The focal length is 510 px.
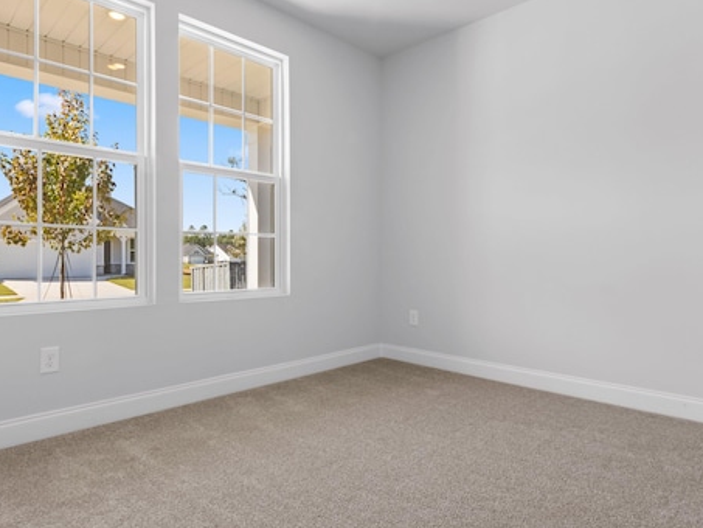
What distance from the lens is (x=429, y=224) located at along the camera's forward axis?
417 centimetres

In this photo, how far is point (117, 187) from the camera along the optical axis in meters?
2.89

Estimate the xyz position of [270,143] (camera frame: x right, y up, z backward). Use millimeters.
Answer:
(-607, 904, -3796)

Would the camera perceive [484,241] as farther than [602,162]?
Yes

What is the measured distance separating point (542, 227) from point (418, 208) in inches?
41.6

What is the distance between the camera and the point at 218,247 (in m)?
3.44

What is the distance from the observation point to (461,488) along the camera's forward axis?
2.03 meters

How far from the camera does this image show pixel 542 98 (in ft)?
11.5

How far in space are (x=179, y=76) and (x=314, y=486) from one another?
2463 millimetres

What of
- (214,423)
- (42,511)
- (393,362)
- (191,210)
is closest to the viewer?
(42,511)

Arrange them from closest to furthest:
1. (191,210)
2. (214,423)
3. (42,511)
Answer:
(42,511), (214,423), (191,210)

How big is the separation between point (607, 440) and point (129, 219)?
2806 mm

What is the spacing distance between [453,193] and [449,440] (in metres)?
2.06

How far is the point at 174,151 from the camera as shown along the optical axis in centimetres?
304

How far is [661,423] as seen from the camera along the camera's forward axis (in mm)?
2839

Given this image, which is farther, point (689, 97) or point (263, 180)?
point (263, 180)

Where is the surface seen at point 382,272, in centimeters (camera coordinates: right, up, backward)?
(27, -7, -453)

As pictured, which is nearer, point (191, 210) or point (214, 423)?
point (214, 423)

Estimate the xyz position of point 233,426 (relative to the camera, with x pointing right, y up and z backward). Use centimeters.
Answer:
(-63, -86, -272)

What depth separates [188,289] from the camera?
3248mm

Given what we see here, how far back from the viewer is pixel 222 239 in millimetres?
3465

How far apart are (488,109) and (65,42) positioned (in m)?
2.78

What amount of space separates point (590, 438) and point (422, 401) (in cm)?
97
